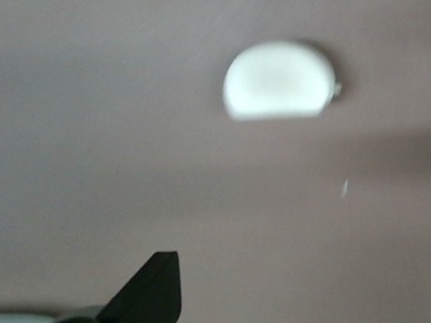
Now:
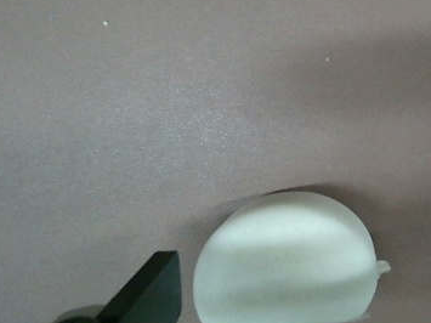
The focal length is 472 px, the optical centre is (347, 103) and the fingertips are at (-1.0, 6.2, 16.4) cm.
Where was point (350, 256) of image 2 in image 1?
[315, 79]
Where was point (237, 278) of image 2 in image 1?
[249, 83]
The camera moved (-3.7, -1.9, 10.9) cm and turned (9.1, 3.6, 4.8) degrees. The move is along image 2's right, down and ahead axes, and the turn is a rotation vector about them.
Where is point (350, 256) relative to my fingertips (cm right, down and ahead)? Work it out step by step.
In image 1: (315, 79)
Lens distortion: small
With the camera's turn undone = (315, 79) rotated by (-9.1, -3.6, -4.8) degrees = (286, 158)
Shift in y = 158 - 256 = -98 px
Pixels from centre = 158 - 103 = 55 px
Depth = (focal length × move down - pixels from centre × move ahead) / shift = (472 × (-1.9) - 55 × 10.9) / (-98) = (-896.8 - 599.5) / (-98) = -1496.3 / (-98) = 15.3 cm
Right of the camera = (x - centre x) × depth / focal length = (350 - 347) × 15.3 / 472 = 0.1 cm
Down from the camera = (y - centre y) × depth / focal length = (256 - 103) × 15.3 / 472 = 5.0 cm
Offset = (right, down, depth) - fingertips = (0.1, 5.0, 15.3) - (-1.0, 6.2, 16.4) = (1.1, -1.2, -1.1) cm
Between the fingers? maybe
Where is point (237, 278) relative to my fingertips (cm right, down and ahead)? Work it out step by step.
In image 1: (249, 83)
Lens distortion: small
With the camera's turn undone = (249, 83) rotated by (-9.1, -3.6, -4.8) degrees = (219, 168)
Shift in y = 168 - 278 = -110 px
Pixels from centre = 168 - 103 = 65 px
Depth = (focal length × move down - pixels from centre × move ahead) / shift = (472 × (-1.9) - 65 × 10.9) / (-110) = (-896.8 - 708.5) / (-110) = -1605.3 / (-110) = 14.6 cm
Right of the camera = (x - centre x) × depth / focal length = (237 - 347) × 14.6 / 472 = -3.4 cm
Down from the camera = (y - centre y) × depth / focal length = (278 - 103) × 14.6 / 472 = 5.4 cm
Offset = (right, down, depth) - fingertips = (-3.4, 5.4, 14.6) - (-1.0, 6.2, 16.4) = (-2.4, -0.8, -1.8) cm
Between the fingers? maybe
